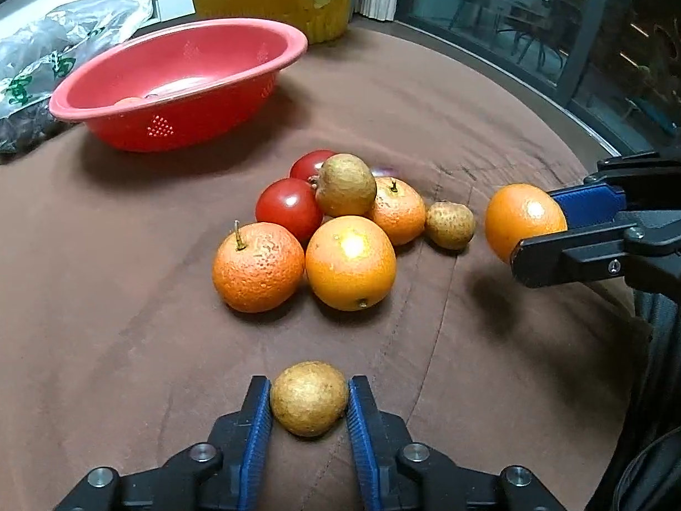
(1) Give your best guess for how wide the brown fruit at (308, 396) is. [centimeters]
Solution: The brown fruit at (308, 396): about 2.5 cm.
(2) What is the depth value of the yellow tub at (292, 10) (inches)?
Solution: Roughly 11.1 in from the viewpoint.
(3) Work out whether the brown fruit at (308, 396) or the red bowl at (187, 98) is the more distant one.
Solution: The red bowl is the more distant one.
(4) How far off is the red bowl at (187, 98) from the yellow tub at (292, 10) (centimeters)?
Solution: About 26.2 cm, straight-line.
